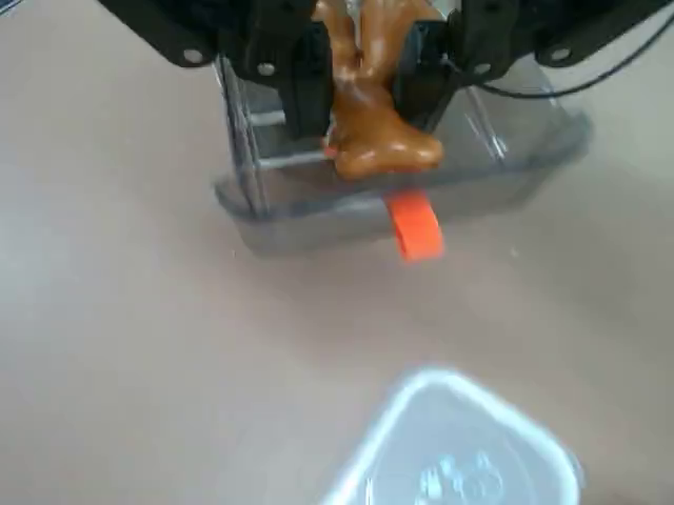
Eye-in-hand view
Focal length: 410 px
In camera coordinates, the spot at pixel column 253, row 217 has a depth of 28.1 centimeters.
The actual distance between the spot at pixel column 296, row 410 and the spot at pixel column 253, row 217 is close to 12.9 centimeters.
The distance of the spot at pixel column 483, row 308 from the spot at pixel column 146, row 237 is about 22.8 centimeters.
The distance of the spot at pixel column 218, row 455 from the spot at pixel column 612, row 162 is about 34.2 centimeters.
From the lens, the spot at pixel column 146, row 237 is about 27.3 centimeters away.
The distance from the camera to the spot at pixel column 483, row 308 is 26.3 centimeters.
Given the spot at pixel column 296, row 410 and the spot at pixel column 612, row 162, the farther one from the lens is the spot at pixel column 612, row 162.
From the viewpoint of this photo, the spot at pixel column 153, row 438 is 22.8 centimeters away.
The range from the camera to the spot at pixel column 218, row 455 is 22.6 centimeters.
